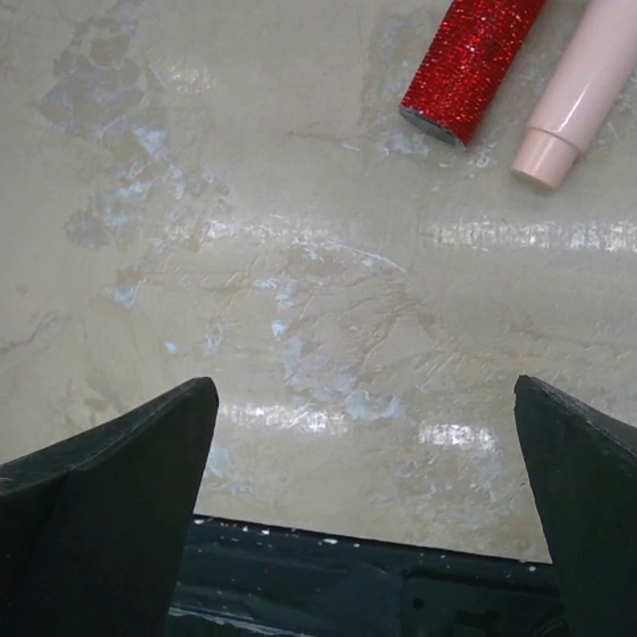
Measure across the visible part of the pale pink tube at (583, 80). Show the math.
Physical size ≈ 3.0 cm
Endpoints: (558, 66), (615, 99)
Size in the image = sqrt((615 - 558)^2 + (99 - 66)^2) = 66 px
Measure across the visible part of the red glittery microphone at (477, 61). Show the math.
Physical size ≈ 3.8 cm
Endpoints: (434, 38), (505, 76)
Size in the image = sqrt((505 - 434)^2 + (76 - 38)^2) = 81 px
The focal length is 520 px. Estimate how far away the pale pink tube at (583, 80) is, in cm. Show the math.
Depth = focal length * physical size / size in the image = 520 * 3.0 / 66 = 23.6 cm
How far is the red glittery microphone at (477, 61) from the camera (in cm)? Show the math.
Depth = focal length * physical size / size in the image = 520 * 3.8 / 81 = 24.4 cm
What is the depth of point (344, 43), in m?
0.286
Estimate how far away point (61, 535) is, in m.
0.075
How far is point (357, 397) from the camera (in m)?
0.301
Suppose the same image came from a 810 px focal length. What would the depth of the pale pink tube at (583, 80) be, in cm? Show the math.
Depth = focal length * physical size / size in the image = 810 * 3.0 / 66 = 36.8 cm
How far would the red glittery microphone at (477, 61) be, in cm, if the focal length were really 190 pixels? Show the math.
Depth = focal length * physical size / size in the image = 190 * 3.8 / 81 = 8.9 cm
